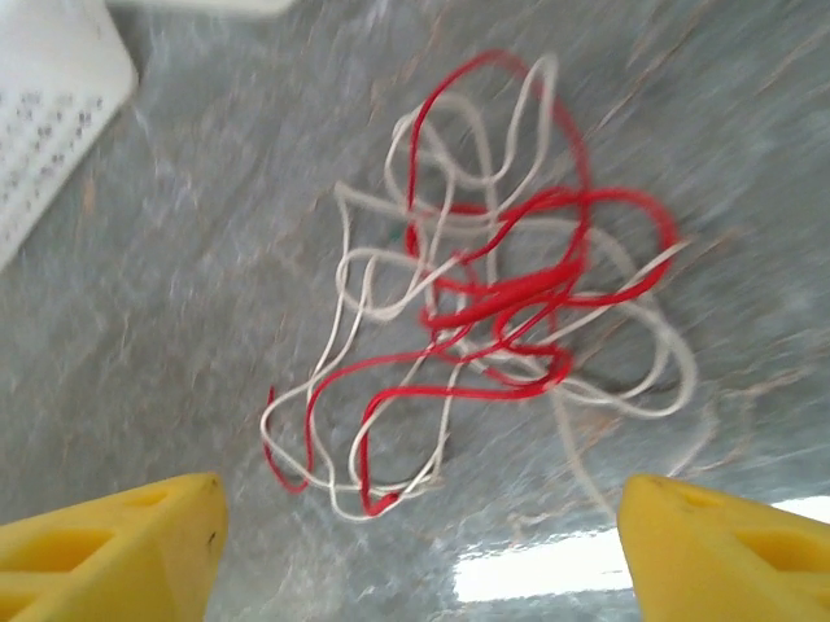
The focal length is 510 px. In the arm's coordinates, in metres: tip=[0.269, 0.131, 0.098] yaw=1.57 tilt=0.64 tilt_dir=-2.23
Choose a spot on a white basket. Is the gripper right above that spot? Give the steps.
White basket: at (68, 71)
Spot straight below the gripper: (550, 396)
Offset right in the picture ≈ -0.191 m
Offset up in the picture ≈ 0.124 m
Picture right, in the arm's axes = (cos(yaw), sin(yaw)) = (cos(1.57), sin(1.57)) = (0.001, 1.000)
Picture up, in the arm's axes = (-sin(yaw), cos(yaw)) = (-1.000, 0.001)
Move = offset right × picture right + offset up × picture up = -0.191 × (0.001, 1.000) + 0.124 × (-1.000, 0.001) = (-0.124, -0.191) m
New position = tip + move = (0.269, 0.131) + (-0.124, -0.191) = (0.145, -0.060) m
Distance to move = √((-0.124)² + (-0.191)²) = 0.228 m
Lined up (within 0.02 m)? 0.228 ≥ 0.02, so no
